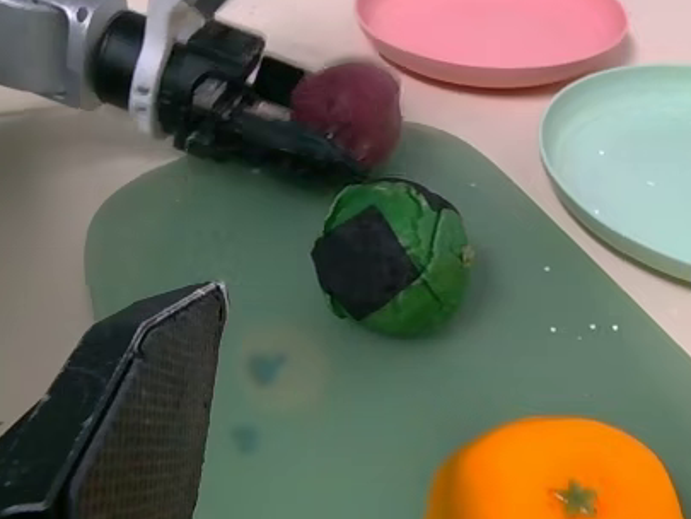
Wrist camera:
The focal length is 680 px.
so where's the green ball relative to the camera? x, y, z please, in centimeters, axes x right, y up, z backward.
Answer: (-0.2, 0.0, -24.0)
